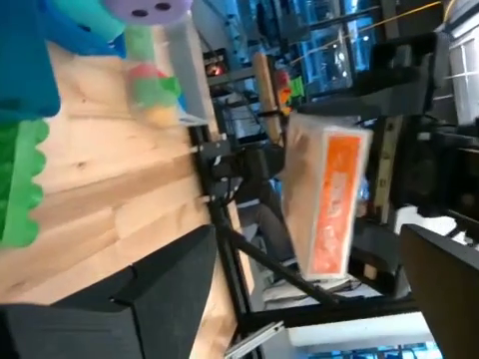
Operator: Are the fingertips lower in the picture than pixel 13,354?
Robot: no
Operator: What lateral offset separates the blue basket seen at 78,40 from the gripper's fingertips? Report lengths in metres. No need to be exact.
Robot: 0.23 left
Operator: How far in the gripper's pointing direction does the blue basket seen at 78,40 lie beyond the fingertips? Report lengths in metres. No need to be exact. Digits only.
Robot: 0.28
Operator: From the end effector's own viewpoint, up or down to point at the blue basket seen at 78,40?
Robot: up
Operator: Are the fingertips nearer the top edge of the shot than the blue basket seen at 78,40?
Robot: no
